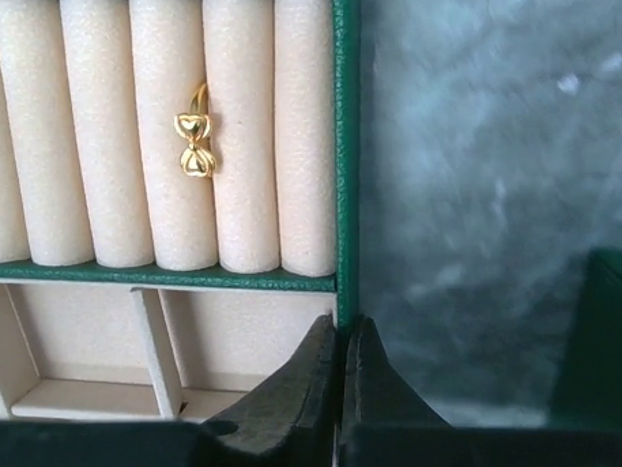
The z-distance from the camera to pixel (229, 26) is twelve centimetres.
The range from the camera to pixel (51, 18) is thirteen centimetres.
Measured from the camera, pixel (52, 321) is sixteen centimetres away.
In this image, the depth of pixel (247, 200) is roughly thirteen centimetres.
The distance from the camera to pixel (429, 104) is thirteen centimetres.
